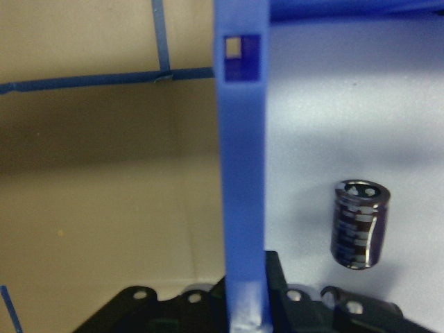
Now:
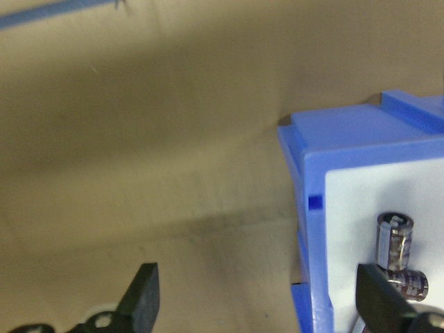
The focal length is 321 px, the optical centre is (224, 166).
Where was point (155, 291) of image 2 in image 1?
on the gripper
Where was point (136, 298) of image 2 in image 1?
on the gripper
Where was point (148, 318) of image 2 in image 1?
on the gripper
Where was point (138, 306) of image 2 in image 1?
on the gripper
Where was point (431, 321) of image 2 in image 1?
on the gripper
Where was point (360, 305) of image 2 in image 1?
on the gripper
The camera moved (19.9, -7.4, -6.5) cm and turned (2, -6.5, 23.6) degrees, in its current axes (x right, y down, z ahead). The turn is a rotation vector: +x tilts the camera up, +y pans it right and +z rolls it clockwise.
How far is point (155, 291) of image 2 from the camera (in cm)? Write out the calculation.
Match in image 1: it moves with the camera, so can't triangulate
Estimated depth ≈ 13.9 cm
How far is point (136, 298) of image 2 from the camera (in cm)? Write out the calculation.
Match in image 1: it moves with the camera, so can't triangulate
Estimated depth ≈ 11.3 cm
